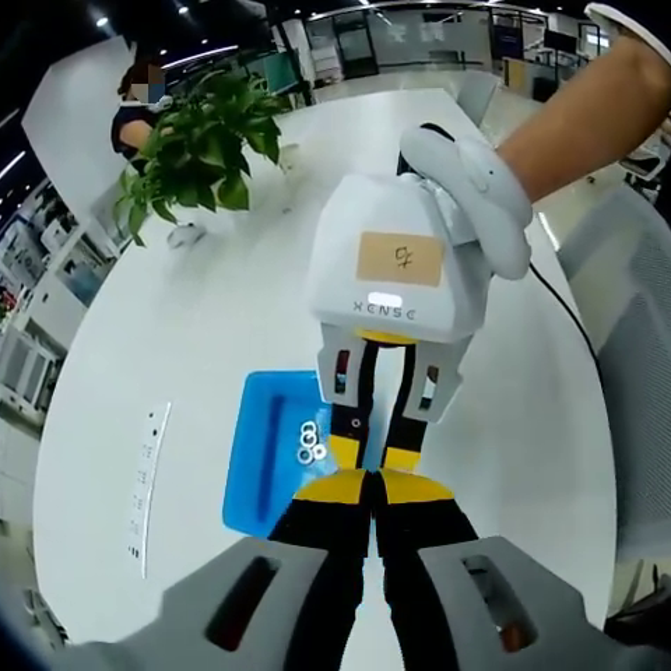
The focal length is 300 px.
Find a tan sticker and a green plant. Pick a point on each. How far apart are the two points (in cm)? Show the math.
Tan sticker: pixel (390, 257), depth ~ 8.8 cm
Green plant: pixel (195, 168), depth ~ 39.3 cm
Gap across the image ~ 42.1 cm
Depth gap = 39.3 - 8.8 = 30.5 cm
Straight-line distance = sqrt(gap across the image**2 + depth gap**2) = sqrt(42.1**2 + 30.5**2) = 52.0 cm
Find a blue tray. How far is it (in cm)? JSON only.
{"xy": [283, 399], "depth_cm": 32.9}
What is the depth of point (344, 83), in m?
4.096
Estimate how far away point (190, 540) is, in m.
0.244
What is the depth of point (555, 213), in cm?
158.5
